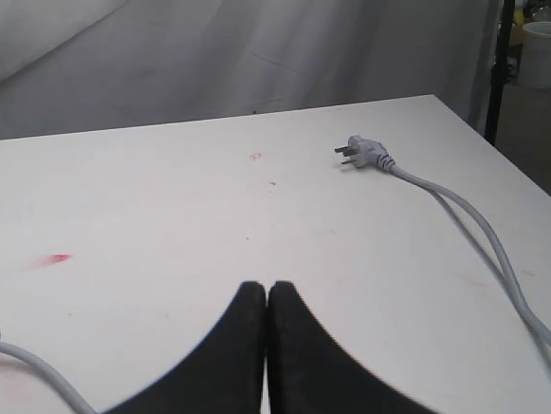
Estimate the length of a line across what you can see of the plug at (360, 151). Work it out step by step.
Physical span ≈ 5.9 cm
Opposite edges: (339, 147), (392, 158)
Span in the image = √((392 − 339)² + (158 − 147)²) = 54 px
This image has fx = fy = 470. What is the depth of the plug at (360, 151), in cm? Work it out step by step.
Depth = focal length × physical span / span in the image = 470 × 5.9 / 54 = 51.4 cm
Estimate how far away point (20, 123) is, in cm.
91.9
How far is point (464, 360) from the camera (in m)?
0.312
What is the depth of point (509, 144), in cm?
207.1
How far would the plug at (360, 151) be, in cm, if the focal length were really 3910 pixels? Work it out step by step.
Depth = focal length × physical span / span in the image = 3910 × 5.9 / 54 = 427.2 cm
